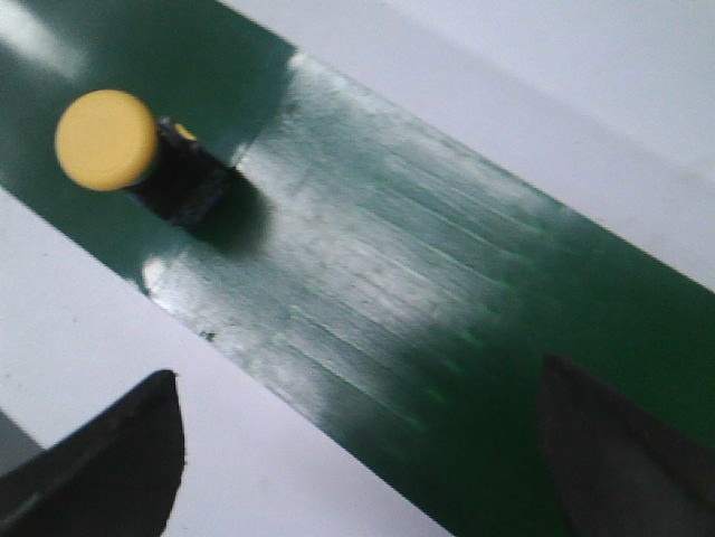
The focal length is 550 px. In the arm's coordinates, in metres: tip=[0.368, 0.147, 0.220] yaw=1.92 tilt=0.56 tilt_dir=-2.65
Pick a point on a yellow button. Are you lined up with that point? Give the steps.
Yellow button: at (105, 137)
Spot straight below the gripper: (393, 383)
Gap right in the image ≈ -0.084 m
Gap up in the image ≈ 0.080 m
Image right, in the arm's axes = (cos(yaw), sin(yaw)) = (cos(1.92), sin(1.92)) = (-0.342, 0.940)
Image up, in the arm's axes = (-sin(yaw), cos(yaw)) = (-0.940, -0.342)
Move = gap right × image right + gap up × image up = -0.084 × (-0.342, 0.940) + 0.080 × (-0.940, -0.342) = (-0.046, -0.106) m
New position = tip + move = (0.368, 0.147) + (-0.046, -0.106) = (0.322, 0.041) m
Length of the move = √((-0.046)² + (-0.106)²) = 0.116 m
Lined up (within 0.02 m)? 0.116 ≥ 0.02, so no
